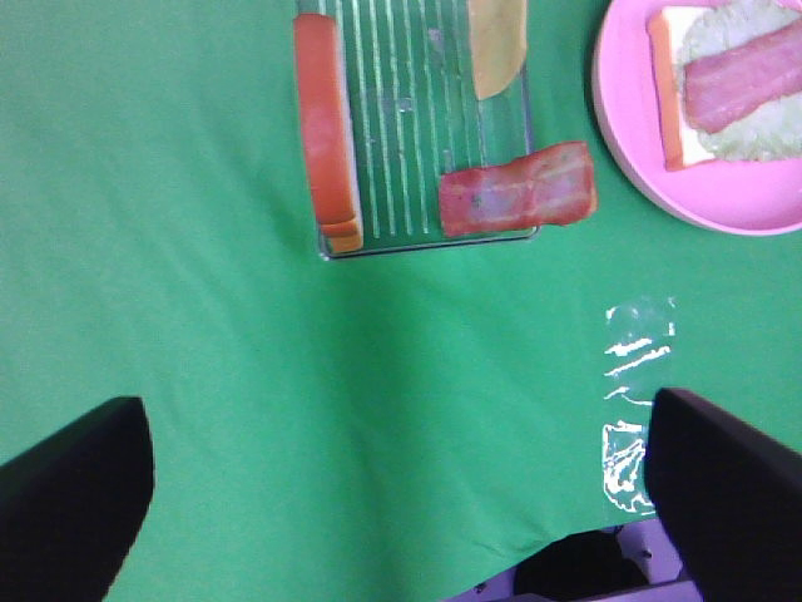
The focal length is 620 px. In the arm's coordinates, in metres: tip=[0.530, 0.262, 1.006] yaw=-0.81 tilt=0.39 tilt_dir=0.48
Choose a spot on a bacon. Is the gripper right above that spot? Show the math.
Bacon: pixel (546, 187)
Going straight down, the gripper lands at: (341, 325)
Offset right in the picture ~ 0.112 m
Offset up in the picture ~ 0.083 m
Picture right, in the arm's axes = (cos(yaw), sin(yaw)) = (cos(-0.81), sin(-0.81)) = (0.689, -0.724)
Picture up, in the arm's axes = (-sin(yaw), cos(yaw)) = (0.724, 0.689)
Move = offset right * picture right + offset up * picture up = 0.112 * (0.689, -0.724) + 0.083 * (0.724, 0.689) = (0.137, -0.024) m
Goal = tip + move = (0.530, 0.262) + (0.137, -0.024) = (0.667, 0.238) m
Length of the move = sqrt(0.137**2 + (-0.024)**2) = 0.139 m
Lined up (within 0.02 m)? 0.139 >= 0.02, so no
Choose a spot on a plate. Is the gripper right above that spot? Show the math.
Plate: pixel (736, 197)
Going straight down, the gripper lands at: (341, 325)
Offset right in the picture ~ 0.268 m
Offset up in the picture ~ 0.089 m
Picture right, in the arm's axes = (cos(yaw), sin(yaw)) = (cos(-0.81), sin(-0.81)) = (0.689, -0.724)
Picture up, in the arm's axes = (-sin(yaw), cos(yaw)) = (0.724, 0.689)
Move = offset right * picture right + offset up * picture up = 0.268 * (0.689, -0.724) + 0.089 * (0.724, 0.689) = (0.249, -0.133) m
Goal = tip + move = (0.530, 0.262) + (0.249, -0.133) = (0.779, 0.129) m
Length of the move = sqrt(0.249**2 + (-0.133)**2) = 0.282 m
Lined up (within 0.02 m)? 0.282 >= 0.02, so no
